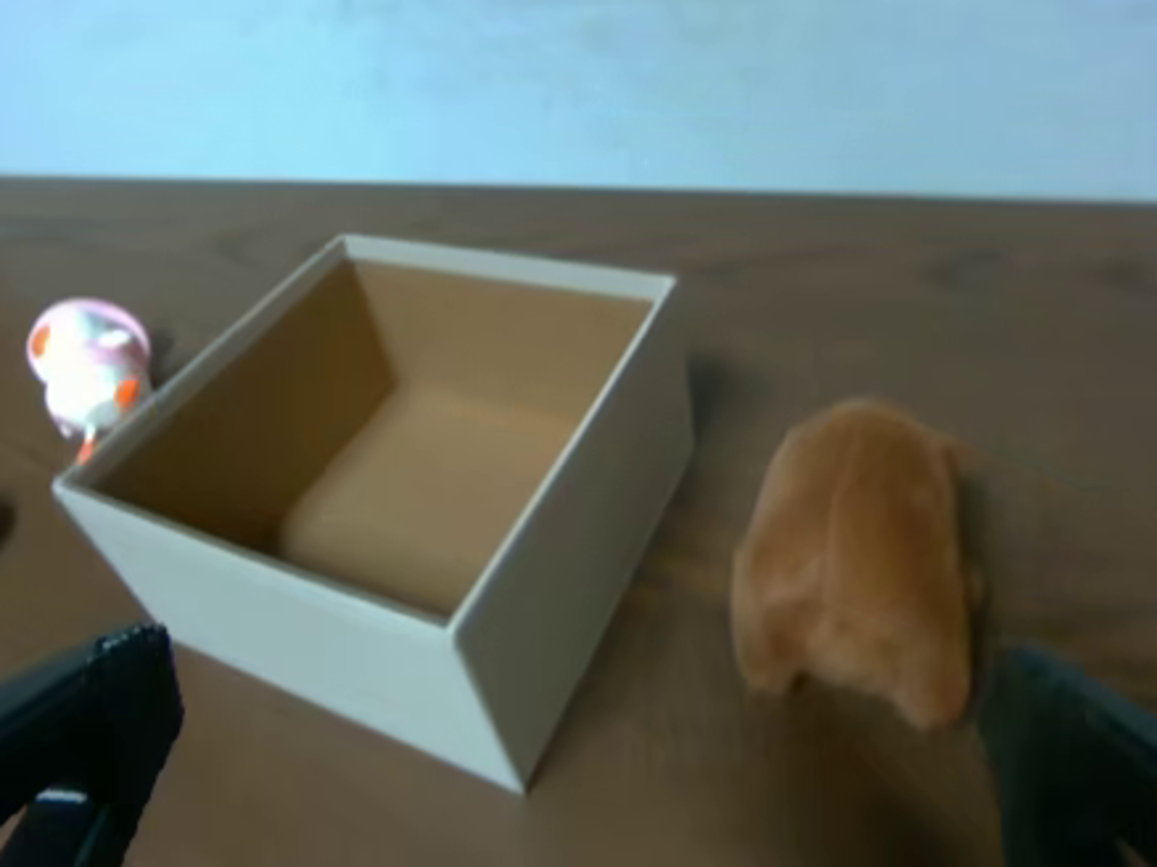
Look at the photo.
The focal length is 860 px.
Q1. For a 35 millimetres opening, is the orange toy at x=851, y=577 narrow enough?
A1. No.

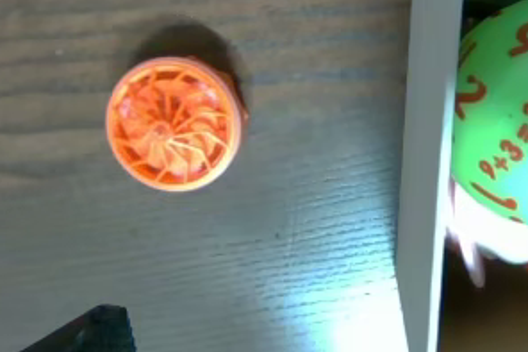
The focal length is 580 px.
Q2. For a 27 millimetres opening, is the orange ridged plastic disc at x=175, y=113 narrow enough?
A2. No.

